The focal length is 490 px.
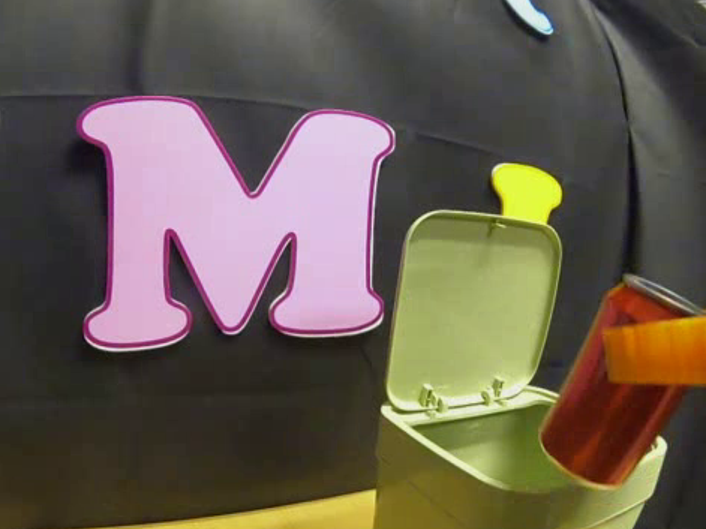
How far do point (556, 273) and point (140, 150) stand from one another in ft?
1.419

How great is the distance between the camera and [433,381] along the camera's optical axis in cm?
42.6

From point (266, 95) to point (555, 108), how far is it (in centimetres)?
50.4

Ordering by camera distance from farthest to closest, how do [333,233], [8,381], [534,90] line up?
[534,90] > [333,233] > [8,381]

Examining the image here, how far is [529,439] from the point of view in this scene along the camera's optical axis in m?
0.462

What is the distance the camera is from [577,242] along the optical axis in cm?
76.1

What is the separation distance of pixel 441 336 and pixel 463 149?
1.082ft

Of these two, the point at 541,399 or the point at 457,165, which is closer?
the point at 541,399

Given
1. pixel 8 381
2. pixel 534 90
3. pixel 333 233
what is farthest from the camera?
pixel 534 90

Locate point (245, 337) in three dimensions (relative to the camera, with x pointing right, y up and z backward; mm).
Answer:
(-117, -90, -507)

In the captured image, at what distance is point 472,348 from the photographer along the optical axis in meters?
0.440

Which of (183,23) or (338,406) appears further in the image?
(338,406)

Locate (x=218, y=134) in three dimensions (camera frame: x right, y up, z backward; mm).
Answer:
(-126, 157, -466)

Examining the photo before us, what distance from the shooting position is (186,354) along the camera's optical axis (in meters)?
0.475

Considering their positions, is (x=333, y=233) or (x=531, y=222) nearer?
(x=531, y=222)

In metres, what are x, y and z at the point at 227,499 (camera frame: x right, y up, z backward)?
(-0.152, -0.342, -0.529)

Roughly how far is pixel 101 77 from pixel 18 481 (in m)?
0.523

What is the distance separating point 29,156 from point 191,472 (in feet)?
1.480

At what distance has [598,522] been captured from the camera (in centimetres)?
27.2

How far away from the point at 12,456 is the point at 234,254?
14.21 inches

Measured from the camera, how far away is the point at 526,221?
1.420 ft

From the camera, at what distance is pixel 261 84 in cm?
48.5

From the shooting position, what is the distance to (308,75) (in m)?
0.511
